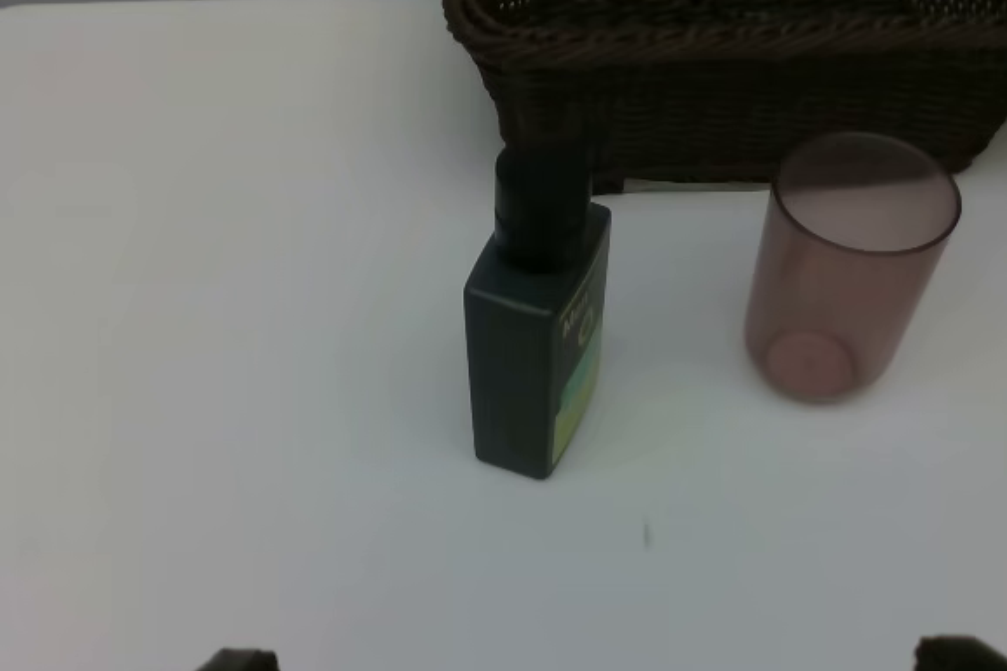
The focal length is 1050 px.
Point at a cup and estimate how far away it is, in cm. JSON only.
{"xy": [849, 267], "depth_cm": 37.8}
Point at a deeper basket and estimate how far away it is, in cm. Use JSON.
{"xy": [730, 81], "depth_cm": 46.6}
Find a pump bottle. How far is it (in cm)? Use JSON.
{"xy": [539, 351], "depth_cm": 35.4}
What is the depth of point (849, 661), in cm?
37.9
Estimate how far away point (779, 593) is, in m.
0.395
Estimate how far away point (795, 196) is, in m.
0.405
